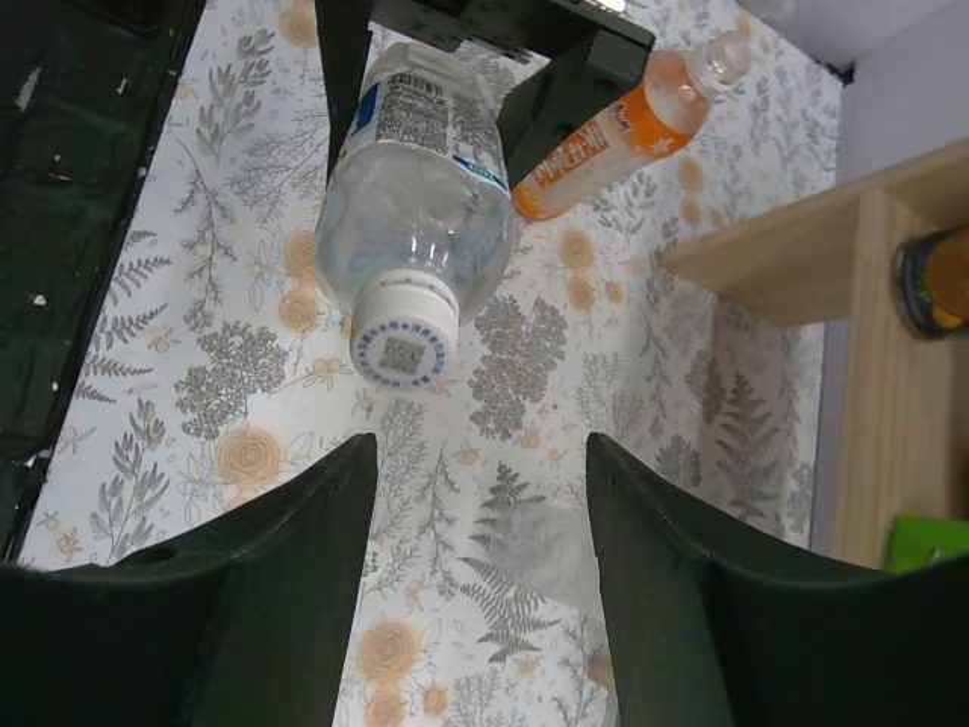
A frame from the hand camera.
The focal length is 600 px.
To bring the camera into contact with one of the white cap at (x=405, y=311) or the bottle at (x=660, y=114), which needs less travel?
The white cap.
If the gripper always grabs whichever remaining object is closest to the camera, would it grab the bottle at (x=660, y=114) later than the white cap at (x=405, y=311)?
Yes.
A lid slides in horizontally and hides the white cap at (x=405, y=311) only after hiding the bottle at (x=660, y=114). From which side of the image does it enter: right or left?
Right.
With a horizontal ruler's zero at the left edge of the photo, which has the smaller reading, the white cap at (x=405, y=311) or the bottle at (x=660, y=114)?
The white cap.
